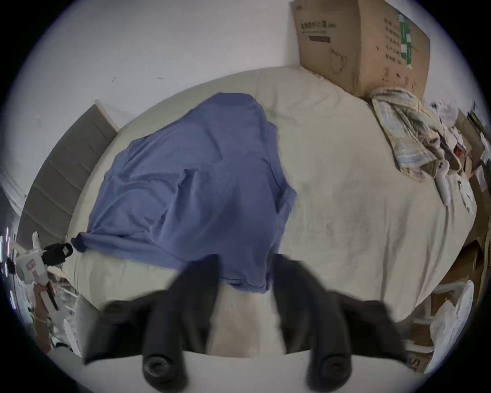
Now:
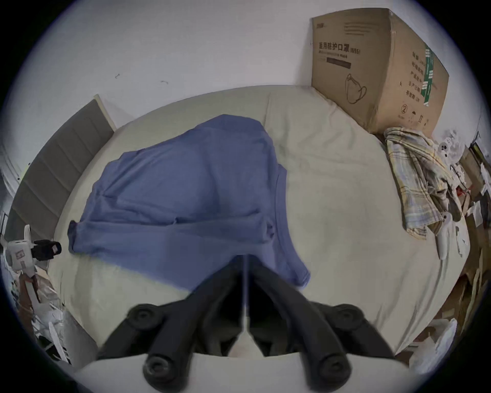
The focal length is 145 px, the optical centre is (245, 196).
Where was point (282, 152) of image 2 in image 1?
[272, 114]
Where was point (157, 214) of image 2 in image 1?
[166, 176]
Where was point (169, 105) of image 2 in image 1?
[167, 99]
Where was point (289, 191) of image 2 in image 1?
[280, 141]
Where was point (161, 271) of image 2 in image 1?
[170, 218]
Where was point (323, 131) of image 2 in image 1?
[310, 97]
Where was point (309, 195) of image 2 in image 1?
[298, 142]
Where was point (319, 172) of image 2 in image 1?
[307, 125]
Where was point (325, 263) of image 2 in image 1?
[320, 192]
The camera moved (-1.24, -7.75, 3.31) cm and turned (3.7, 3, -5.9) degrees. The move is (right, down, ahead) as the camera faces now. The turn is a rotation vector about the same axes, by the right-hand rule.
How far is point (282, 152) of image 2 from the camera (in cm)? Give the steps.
In image 1: (272, 114)
Lens distortion: too large to triangulate
Depth by eye ≈ 31.3 cm
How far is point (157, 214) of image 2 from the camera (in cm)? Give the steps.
In image 1: (166, 176)
Lens distortion: too large to triangulate
Depth by eye ≈ 24.5 cm
